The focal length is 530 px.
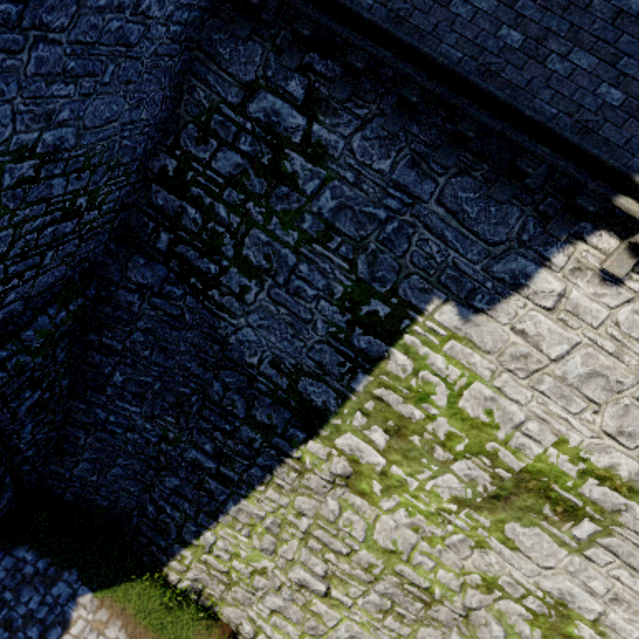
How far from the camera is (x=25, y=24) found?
17.0 feet

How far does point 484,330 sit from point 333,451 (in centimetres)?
430

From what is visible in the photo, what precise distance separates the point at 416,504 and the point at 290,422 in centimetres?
308

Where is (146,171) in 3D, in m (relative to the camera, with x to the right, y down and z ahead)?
(-3.54, -3.03, 10.21)

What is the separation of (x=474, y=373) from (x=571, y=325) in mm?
1812

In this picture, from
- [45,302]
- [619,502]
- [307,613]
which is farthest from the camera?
[307,613]

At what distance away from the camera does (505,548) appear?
1174 centimetres

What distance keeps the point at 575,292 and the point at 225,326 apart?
6.51m

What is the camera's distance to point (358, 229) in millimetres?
9568

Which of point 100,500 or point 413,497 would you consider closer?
point 413,497

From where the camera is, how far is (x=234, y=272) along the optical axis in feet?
35.0

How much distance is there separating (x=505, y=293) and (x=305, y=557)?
7.56 meters

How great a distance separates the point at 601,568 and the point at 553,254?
6.36 meters

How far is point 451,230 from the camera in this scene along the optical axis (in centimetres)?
915

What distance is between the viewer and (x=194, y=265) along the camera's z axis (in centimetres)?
1088

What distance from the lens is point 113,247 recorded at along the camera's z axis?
10.9 metres

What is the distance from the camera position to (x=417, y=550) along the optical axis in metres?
12.3

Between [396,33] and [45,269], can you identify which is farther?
[45,269]

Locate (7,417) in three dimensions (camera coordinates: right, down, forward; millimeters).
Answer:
(-6169, 1934, 9971)

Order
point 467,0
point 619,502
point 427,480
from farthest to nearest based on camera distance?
point 427,480 > point 619,502 > point 467,0

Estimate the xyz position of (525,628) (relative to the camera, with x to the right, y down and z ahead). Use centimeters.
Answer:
(417, 634, 1240)

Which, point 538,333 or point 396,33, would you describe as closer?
point 396,33

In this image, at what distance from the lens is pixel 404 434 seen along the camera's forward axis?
11.2 metres
